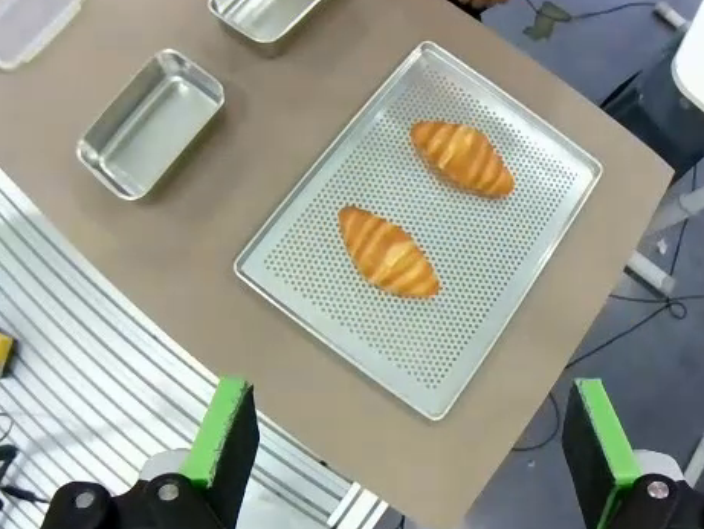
Operator: Which would need the larger protective sleeve, the golden croissant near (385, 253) or the perforated metal tray near (422, 350)?
Robot: the perforated metal tray
Operator: Claim one says the golden croissant is the smaller object; claim two says the perforated metal tray near (422, 350) is the smaller object. Which is wrong, claim one or claim two?
Robot: claim two
